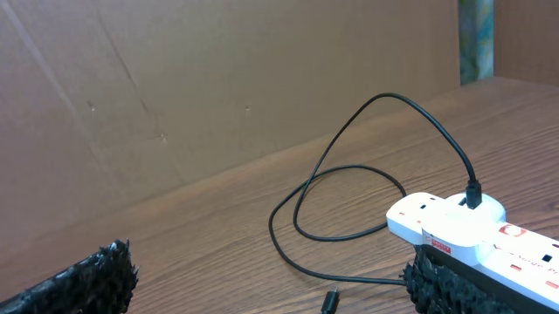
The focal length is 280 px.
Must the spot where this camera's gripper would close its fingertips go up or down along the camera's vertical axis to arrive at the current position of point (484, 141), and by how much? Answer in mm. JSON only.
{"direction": "up", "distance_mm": 56}

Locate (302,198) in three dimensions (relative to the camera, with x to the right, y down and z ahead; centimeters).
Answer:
(4.1, 6.8, 45.2)

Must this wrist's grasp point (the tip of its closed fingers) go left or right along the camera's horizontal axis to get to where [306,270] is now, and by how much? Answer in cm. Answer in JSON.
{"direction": "right", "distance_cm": 3.3}

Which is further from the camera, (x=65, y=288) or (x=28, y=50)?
(x=28, y=50)

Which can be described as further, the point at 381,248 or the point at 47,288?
the point at 381,248

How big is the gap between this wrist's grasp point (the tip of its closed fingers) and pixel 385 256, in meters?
0.253

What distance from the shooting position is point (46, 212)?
0.635 meters

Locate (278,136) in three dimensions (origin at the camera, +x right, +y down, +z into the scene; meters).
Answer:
(0.003, -0.043, 0.637)

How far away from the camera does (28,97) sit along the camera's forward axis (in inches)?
21.51

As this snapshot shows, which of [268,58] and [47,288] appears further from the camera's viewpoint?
[268,58]

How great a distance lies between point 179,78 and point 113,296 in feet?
1.782

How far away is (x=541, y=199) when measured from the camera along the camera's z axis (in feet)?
1.003

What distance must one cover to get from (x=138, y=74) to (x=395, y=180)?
1.664ft

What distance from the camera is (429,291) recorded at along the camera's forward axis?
0.283 ft

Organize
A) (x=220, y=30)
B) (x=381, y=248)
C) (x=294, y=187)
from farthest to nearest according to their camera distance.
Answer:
(x=220, y=30)
(x=294, y=187)
(x=381, y=248)

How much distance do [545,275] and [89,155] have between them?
0.725 metres

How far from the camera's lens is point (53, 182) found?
61.3cm

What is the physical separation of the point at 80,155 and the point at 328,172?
0.520 meters

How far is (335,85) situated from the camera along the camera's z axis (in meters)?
0.610

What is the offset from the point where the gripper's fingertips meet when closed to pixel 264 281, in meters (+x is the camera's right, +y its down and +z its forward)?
(-0.015, 0.112, 0.235)

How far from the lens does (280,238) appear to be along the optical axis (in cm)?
38.7

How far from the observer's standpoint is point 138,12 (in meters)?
0.517

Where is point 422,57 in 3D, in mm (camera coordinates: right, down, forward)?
(314, -214, 608)

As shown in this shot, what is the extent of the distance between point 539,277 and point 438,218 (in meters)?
0.078

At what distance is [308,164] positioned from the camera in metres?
0.546

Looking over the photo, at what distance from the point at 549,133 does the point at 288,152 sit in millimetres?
426

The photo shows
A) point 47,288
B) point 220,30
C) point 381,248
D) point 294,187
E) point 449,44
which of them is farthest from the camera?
point 449,44
